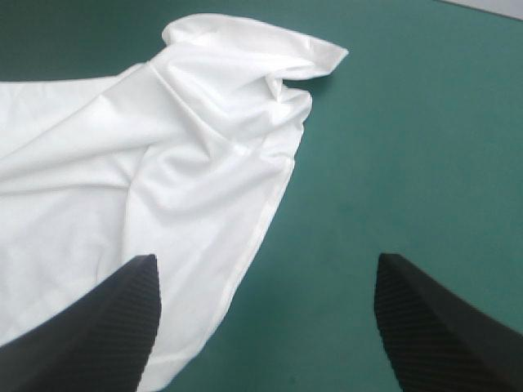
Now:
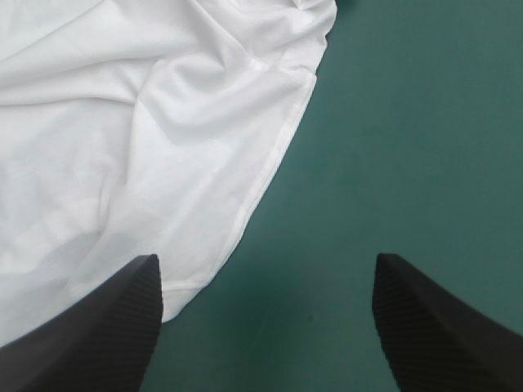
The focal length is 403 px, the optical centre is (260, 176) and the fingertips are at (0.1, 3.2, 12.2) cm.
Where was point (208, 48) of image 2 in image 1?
[195, 140]
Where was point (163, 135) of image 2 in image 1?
[154, 219]
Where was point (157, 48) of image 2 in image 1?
[147, 140]
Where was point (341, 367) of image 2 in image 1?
out of view
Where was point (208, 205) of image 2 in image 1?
[197, 282]
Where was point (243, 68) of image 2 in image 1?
[227, 153]
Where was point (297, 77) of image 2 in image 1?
[276, 164]
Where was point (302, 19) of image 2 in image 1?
[281, 111]
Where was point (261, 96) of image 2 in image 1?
[244, 180]
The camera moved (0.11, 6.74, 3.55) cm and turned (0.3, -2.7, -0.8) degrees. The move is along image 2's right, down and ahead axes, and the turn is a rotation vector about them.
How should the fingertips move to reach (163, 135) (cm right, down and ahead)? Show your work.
In image 1: (154, 219)
Lens distortion: small
Corrected for the turn = (154, 219) rotated by (-0.3, 2.7, 0.8) degrees = (173, 219)
Disparity in y = 219 − 135 = 84 px
Pixels from centre = 219 − 176 = 43 px
Depth = (focal length × move down − pixels from centre × move ahead) ÷ disparity = (403 × 6.74 − 43 × 3.55) ÷ 84 = (2716.22 − 152.65) ÷ 84 = 2563.57 ÷ 84 = 30.5 cm
Right of the camera = (x − centre x) × depth ÷ focal length = (163 − 260) × 30.5 ÷ 403 = -7.3 cm
Down from the camera = (y − centre y) × depth ÷ focal length = (135 − 176) × 30.5 ÷ 403 = -3.1 cm
From the fingertips = (right, down, depth) − fingertips = (-7.3, -3.1, 30.5) − (0.1, 3.2, 12.2) = (-7.4, -6.3, 18.3) cm
Between the fingers? no
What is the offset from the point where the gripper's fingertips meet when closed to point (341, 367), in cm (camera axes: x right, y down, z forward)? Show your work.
In image 1: out of view, so can't triangulate
Estimated depth ≈ 28.4 cm
Right of the camera ≈ 5.6 cm
Down from the camera ≈ 13.3 cm
From the fingertips = (right, down, depth) − fingertips = (5.6, 13.3, 28.4) − (0.1, 3.2, 12.2) = (5.5, 10.1, 16.2) cm
Between the fingers? no
